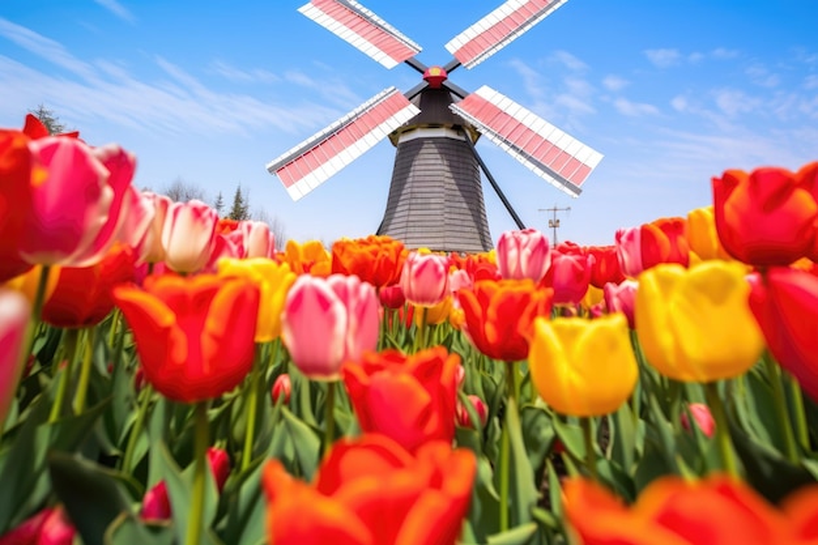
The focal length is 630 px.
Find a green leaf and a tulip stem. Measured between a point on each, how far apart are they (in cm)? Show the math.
Green leaf: pixel (519, 472), depth ≈ 50.6 cm
Tulip stem: pixel (507, 443), depth ≈ 51.7 cm
Difference in the image plane ≈ 2.2 cm
Depth difference = 51.7 − 50.6 = 1.1 cm
Distance = √(difference in the image plane² + depth difference²) = √(2.2² + 1.1²) = 2.5 cm
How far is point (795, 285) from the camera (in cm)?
44.5
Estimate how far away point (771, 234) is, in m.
0.559
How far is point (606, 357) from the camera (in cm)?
49.0
